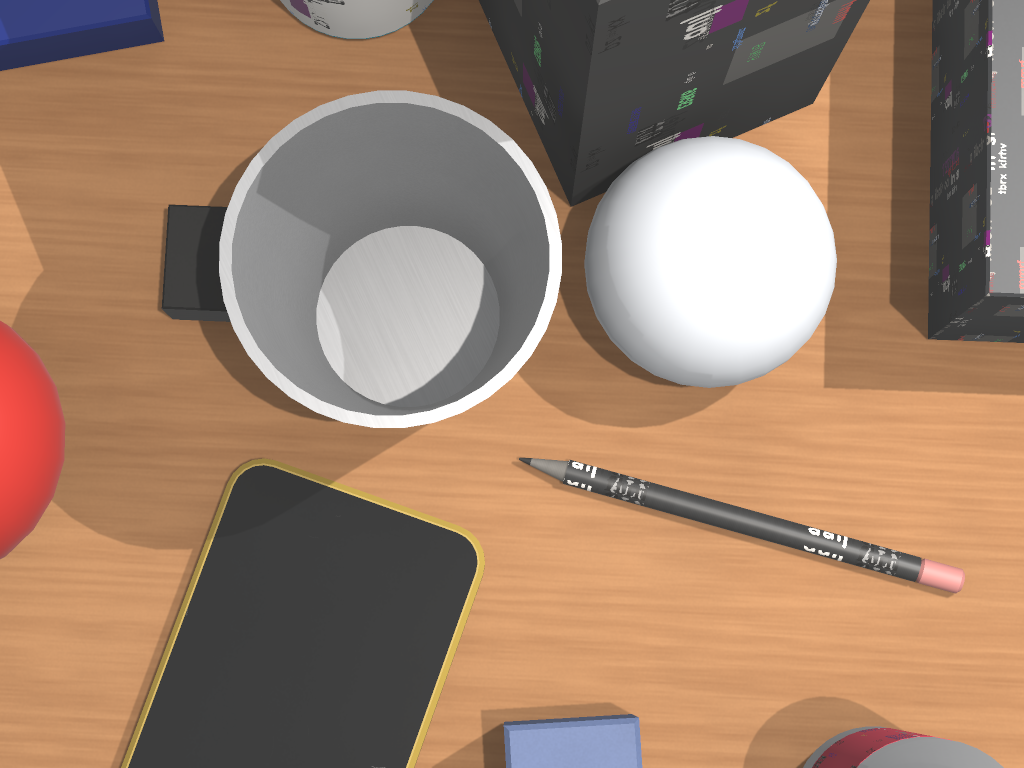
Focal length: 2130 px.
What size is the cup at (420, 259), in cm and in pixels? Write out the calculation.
True span: about 8.1 cm
Opposite edges: (219, 259), (561, 259)
Apparent span = 561 - 219 = 342 px
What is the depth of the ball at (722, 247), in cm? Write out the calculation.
True span: about 6.5 cm
Opposite edges: (621, 350), (798, 172)
Apparent span = sqrt((798 - 621)^2 + (350 - 172)^2) = 251 px
Distance = focal length * true span / apparent span = 2130 * 6.5 / 251 = 55.2 cm
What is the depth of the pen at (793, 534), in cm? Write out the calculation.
True span: about 12.6 cm
Opposite edges: (519, 458), (963, 582)
Apparent span = sqrt((963 - 519)^2 + (582 - 458)^2) = 461 px
Distance = focal length * true span / apparent span = 2130 * 12.6 / 461 = 58.2 cm
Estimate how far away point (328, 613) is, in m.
0.58
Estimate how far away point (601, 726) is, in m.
0.55
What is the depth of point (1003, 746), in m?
0.58
